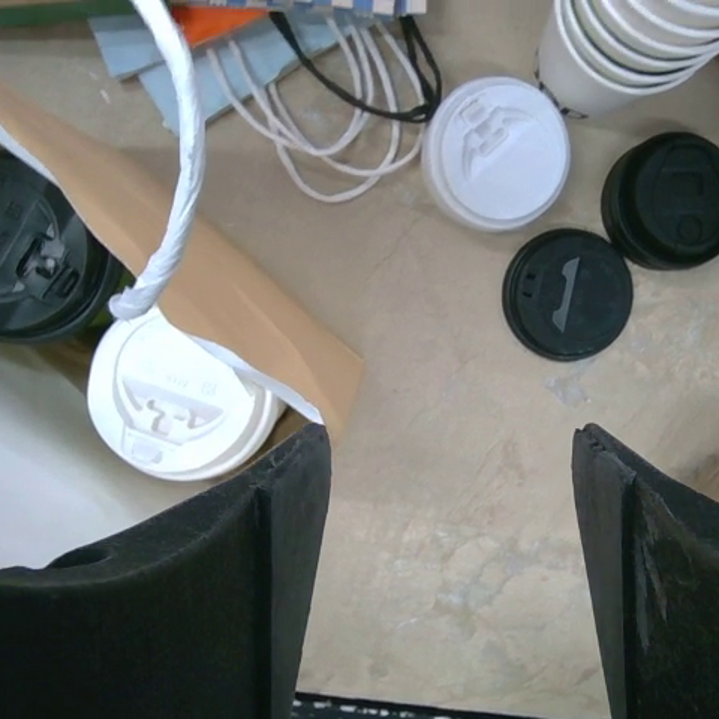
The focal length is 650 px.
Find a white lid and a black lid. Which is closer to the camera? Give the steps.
White lid: pixel (496, 146), depth ≈ 38.9 cm
Black lid: pixel (566, 280), depth ≈ 43.4 cm
Compare the depths: 38.9 < 43.4
Answer: white lid
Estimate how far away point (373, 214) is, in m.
0.429
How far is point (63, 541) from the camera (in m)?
0.255
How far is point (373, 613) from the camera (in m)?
0.461
